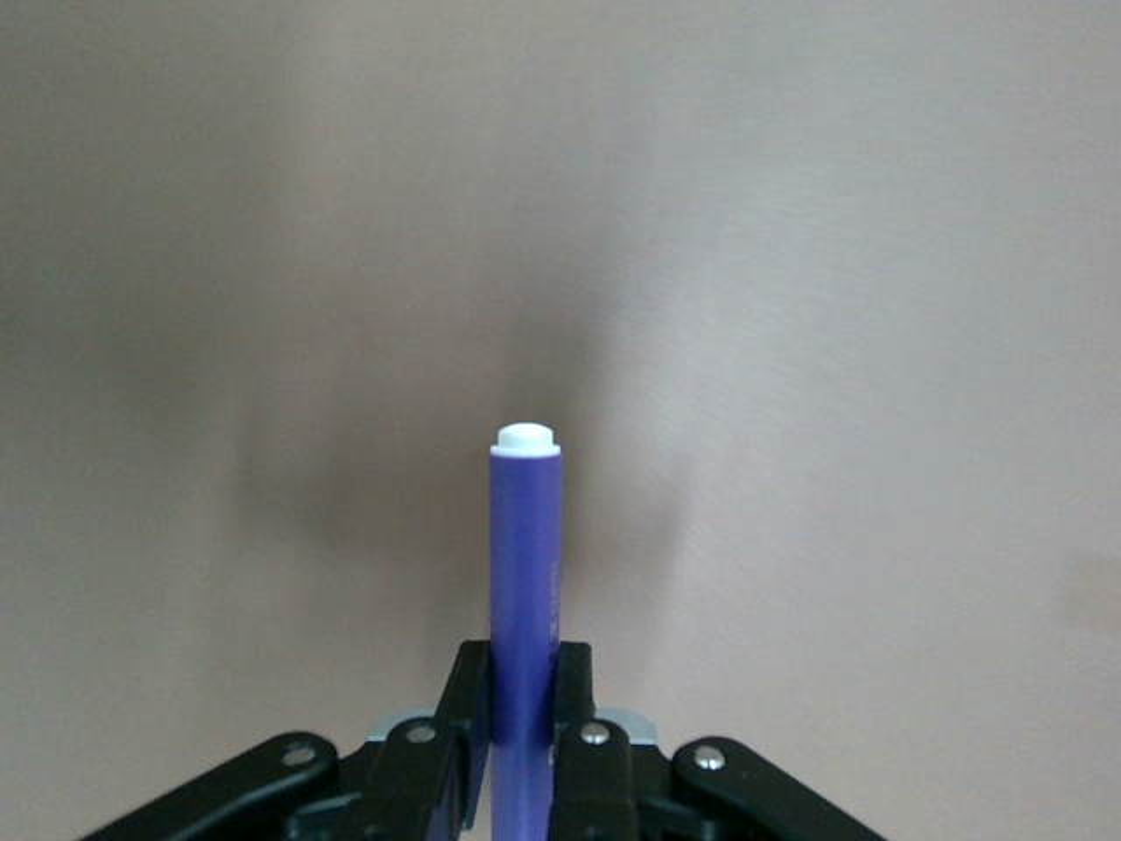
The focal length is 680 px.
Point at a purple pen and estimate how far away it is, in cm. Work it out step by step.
Location: (522, 579)
Endpoints: (489, 631), (557, 631)
Apparent span = 557 − 489 = 68 px
True span ≈ 1.5 cm
Depth = focal length × true span / apparent span = 680 × 1.5 / 68 = 15.0 cm
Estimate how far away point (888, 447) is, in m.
0.208
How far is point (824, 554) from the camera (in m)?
0.211
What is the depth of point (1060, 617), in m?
0.212
